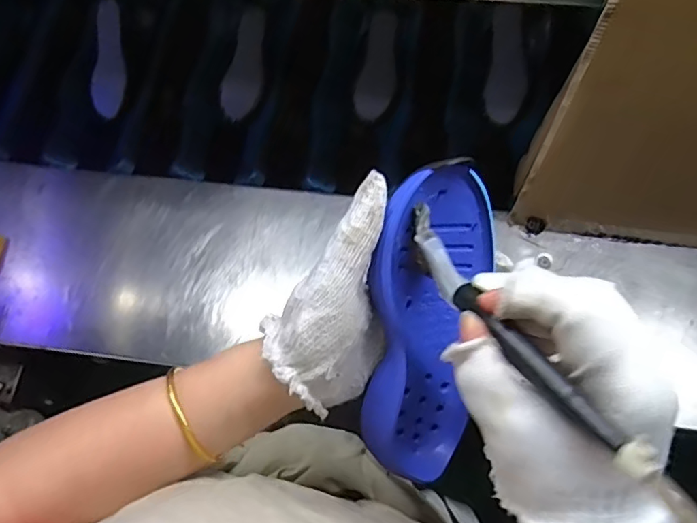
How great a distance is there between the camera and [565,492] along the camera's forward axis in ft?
0.719

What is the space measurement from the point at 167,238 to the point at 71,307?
5.65 inches

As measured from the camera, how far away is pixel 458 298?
269 mm

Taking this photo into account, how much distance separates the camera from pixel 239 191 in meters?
0.722

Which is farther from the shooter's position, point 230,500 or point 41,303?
point 41,303

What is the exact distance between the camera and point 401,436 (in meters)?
0.344

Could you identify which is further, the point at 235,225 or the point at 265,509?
the point at 235,225

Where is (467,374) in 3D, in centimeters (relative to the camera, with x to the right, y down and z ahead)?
(5.3, 5.0, 24.0)

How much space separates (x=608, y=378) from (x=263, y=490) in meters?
0.192

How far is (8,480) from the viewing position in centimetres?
28.2

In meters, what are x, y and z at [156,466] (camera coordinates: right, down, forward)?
(-0.106, 0.113, 0.299)

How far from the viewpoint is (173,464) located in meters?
0.303

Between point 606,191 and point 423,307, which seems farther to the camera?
point 606,191

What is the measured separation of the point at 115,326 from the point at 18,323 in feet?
0.397

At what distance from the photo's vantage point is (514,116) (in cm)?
77.6

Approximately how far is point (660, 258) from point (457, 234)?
1.472ft

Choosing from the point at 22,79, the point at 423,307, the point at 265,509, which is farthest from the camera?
the point at 22,79

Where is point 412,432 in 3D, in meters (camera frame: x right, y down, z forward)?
(0.041, 0.110, 0.347)

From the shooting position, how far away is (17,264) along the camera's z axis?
0.689 meters

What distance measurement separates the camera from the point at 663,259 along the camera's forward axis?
64.6 centimetres

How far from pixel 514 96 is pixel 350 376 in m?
0.594

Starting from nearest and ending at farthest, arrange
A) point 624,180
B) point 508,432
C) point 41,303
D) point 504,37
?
point 508,432 → point 624,180 → point 41,303 → point 504,37

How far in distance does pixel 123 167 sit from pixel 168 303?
0.241m
